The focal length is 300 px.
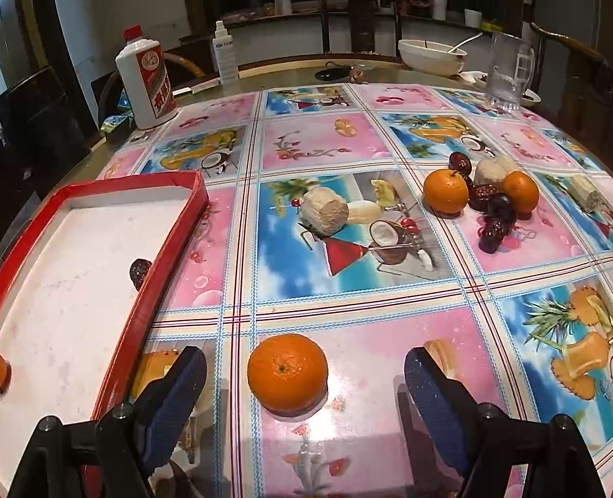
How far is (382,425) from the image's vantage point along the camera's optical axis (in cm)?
11.8

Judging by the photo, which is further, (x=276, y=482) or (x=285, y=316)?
(x=285, y=316)

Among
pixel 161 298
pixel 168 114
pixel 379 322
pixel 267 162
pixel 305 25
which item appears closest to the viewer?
pixel 379 322

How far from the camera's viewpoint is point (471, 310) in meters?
0.156

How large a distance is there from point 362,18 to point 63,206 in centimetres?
145.9

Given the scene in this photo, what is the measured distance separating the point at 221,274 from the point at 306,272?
0.184 ft

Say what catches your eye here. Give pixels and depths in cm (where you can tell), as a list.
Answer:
- worktop (357, 449): 11.1 cm
- tray (70, 195): 24.8 cm
- date (140, 271)
- orange (287, 372): 11.2 cm

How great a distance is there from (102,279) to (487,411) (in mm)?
245

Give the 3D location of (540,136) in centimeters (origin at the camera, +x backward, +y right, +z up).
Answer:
(-33.4, 36.9, 18.8)

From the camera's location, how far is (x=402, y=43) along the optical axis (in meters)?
0.578

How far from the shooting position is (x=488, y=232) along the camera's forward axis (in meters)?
0.180

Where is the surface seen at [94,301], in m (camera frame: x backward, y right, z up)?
(-0.173, -0.155, -0.036)

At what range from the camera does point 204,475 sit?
104mm

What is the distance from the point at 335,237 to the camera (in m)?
0.203

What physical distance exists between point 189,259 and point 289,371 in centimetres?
12.4

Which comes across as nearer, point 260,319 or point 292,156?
point 260,319

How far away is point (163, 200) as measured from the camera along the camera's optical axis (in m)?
0.244

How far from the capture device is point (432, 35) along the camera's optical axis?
1.140m
